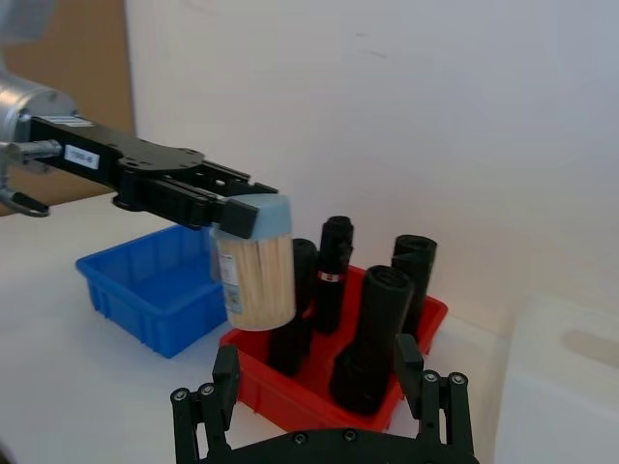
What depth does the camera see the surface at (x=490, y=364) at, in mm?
about 491 mm
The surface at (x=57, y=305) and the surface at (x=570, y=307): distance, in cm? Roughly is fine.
about 64 cm
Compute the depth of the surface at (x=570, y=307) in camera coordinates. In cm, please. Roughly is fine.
about 44 cm
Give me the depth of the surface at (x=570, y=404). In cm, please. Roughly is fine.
about 44 cm
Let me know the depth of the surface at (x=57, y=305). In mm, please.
about 507 mm
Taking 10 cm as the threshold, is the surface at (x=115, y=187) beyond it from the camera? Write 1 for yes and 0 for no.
1
